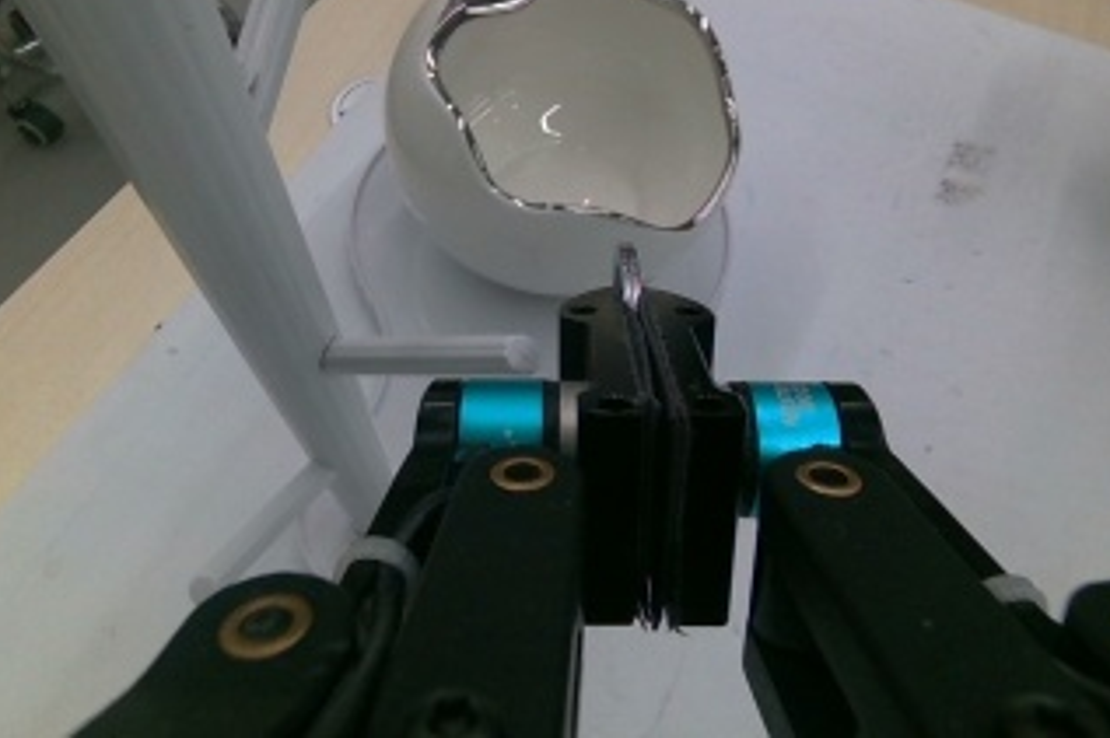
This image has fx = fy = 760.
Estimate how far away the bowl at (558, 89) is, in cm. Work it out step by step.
Real size: about 13.6 cm
Opposite edges: (386, 118), (737, 118)
Size in the image = 737 - 386 = 351 px
Distance = focal length * real size / size in the image = 760 * 13.6 / 351 = 29.4 cm
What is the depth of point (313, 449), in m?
0.189
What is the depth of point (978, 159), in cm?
39.5
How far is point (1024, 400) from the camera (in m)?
0.322
